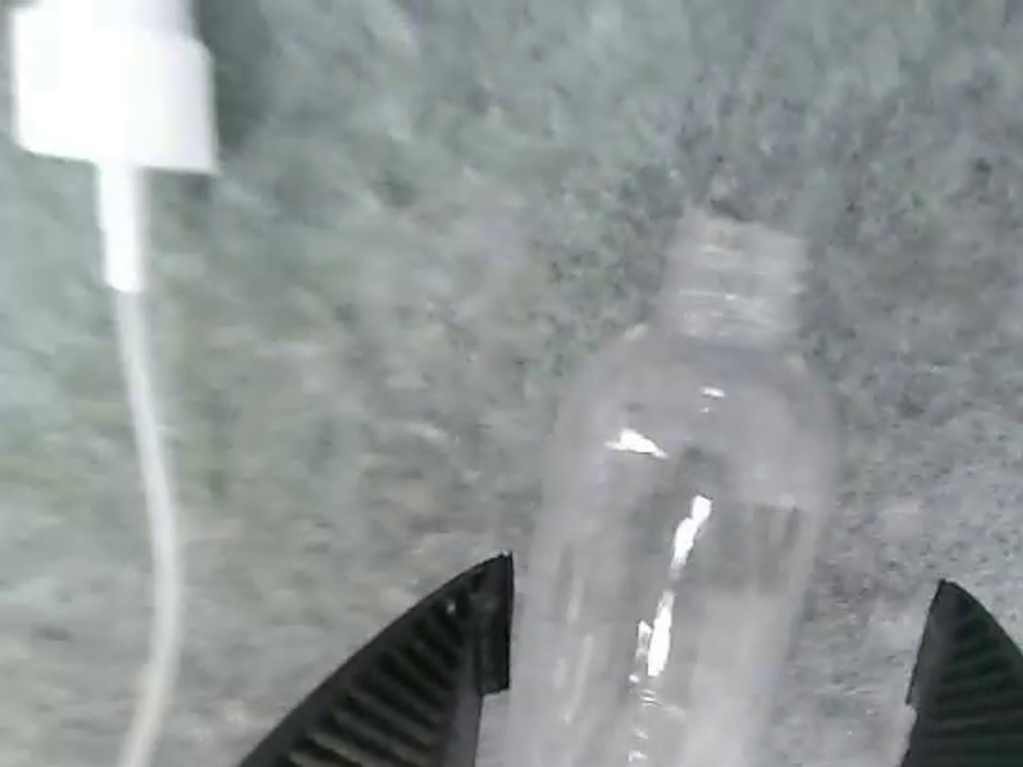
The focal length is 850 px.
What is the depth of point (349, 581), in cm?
15.1
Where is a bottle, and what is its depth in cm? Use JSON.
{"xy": [692, 462], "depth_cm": 13.8}
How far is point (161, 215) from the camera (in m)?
0.128
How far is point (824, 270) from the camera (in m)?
0.136
